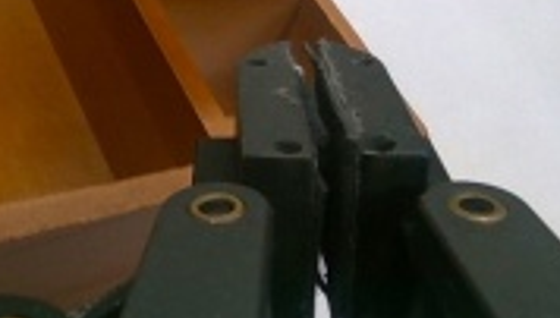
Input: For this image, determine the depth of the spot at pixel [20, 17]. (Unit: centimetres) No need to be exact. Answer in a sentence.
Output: Along the camera's viewing axis, the spot at pixel [20, 17] is 22 cm out.
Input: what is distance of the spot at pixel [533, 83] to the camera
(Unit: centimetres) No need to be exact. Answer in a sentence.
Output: The distance between the lens and the spot at pixel [533, 83] is 35 cm.
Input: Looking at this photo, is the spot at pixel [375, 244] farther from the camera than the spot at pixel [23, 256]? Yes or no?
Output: no
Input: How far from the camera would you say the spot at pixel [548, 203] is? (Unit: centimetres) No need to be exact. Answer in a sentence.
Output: The spot at pixel [548, 203] lies at roughly 29 cm from the camera.
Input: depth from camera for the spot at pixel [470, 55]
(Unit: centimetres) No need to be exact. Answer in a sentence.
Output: In this image, the depth of the spot at pixel [470, 55] is roughly 34 cm.
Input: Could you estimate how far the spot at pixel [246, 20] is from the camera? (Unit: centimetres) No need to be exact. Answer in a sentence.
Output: The spot at pixel [246, 20] is at a depth of 21 cm.
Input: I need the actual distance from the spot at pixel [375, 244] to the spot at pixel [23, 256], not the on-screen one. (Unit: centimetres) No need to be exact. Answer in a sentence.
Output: The distance separating the spot at pixel [375, 244] and the spot at pixel [23, 256] is roughly 8 cm.
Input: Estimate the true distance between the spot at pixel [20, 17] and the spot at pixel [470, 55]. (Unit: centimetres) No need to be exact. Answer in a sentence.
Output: As the crow flies, the spot at pixel [20, 17] to the spot at pixel [470, 55] is 22 cm.
